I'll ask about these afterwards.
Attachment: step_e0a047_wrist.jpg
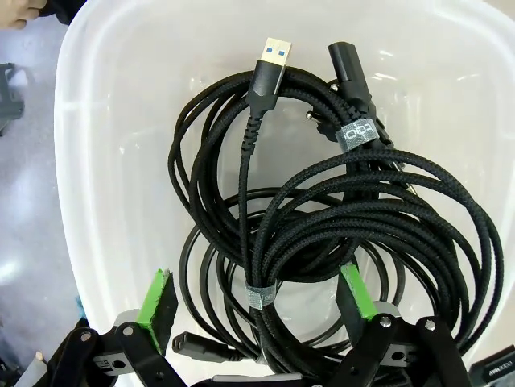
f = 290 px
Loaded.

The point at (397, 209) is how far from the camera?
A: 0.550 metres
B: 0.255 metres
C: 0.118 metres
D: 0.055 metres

C: 0.118 metres

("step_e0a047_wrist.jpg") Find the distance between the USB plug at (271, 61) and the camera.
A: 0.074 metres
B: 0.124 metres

B: 0.124 metres

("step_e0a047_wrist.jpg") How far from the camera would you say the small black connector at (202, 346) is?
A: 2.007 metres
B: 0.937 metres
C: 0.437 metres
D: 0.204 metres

D: 0.204 metres

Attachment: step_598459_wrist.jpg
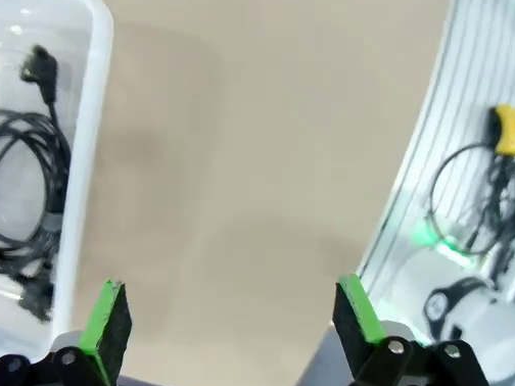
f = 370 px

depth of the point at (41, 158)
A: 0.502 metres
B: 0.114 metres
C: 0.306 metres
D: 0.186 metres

C: 0.306 metres

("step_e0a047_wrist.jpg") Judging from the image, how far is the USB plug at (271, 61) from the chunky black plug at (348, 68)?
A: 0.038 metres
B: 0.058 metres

A: 0.038 metres

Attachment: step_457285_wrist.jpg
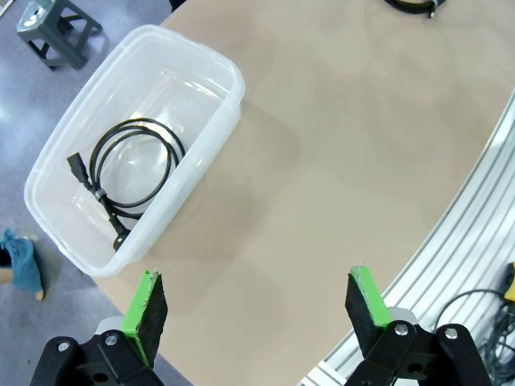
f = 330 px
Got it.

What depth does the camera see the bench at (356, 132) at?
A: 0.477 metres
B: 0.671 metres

A: 0.477 metres

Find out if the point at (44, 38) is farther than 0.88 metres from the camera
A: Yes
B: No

A: Yes

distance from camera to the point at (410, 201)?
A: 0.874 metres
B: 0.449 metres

B: 0.449 metres

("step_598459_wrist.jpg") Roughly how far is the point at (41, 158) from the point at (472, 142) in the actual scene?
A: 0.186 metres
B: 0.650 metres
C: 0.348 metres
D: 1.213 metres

B: 0.650 metres

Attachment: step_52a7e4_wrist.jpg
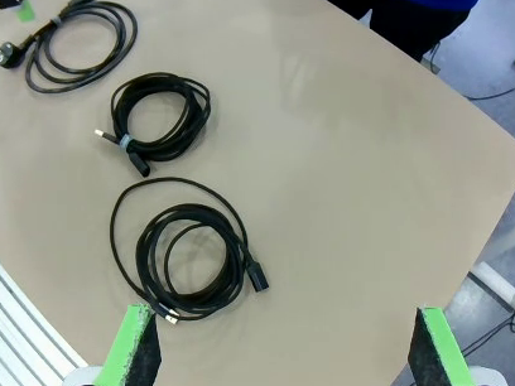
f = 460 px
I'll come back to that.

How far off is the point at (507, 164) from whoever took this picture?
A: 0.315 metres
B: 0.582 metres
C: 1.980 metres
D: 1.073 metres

B: 0.582 metres

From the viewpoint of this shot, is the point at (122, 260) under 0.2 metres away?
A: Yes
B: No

B: No

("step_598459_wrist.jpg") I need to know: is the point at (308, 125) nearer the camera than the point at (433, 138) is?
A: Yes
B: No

A: Yes

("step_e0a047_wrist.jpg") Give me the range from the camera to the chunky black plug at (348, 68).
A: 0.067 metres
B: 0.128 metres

B: 0.128 metres

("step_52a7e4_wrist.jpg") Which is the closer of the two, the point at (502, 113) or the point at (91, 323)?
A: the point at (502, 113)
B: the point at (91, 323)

B: the point at (91, 323)

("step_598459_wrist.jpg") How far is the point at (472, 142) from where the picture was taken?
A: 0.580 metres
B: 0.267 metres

A: 0.580 metres

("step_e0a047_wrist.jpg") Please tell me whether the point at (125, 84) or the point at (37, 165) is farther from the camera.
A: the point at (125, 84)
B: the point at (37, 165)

B: the point at (37, 165)

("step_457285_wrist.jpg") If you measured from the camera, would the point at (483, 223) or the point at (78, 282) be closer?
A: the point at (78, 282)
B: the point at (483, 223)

B: the point at (483, 223)

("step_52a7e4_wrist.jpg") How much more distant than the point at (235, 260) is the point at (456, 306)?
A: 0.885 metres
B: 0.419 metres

A: 0.885 metres

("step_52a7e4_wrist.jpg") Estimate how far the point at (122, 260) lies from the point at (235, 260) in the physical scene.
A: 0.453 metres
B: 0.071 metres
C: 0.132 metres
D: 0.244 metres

C: 0.132 metres

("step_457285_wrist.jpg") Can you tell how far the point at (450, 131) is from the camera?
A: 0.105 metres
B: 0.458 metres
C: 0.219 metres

B: 0.458 metres

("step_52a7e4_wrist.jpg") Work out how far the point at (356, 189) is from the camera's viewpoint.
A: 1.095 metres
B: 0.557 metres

B: 0.557 metres

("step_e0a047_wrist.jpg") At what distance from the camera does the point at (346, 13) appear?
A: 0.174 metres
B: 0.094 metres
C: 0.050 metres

A: 0.174 metres

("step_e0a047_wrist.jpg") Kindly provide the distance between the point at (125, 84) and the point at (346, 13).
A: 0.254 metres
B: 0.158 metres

B: 0.158 metres

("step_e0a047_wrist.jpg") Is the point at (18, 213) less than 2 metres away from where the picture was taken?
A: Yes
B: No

A: Yes

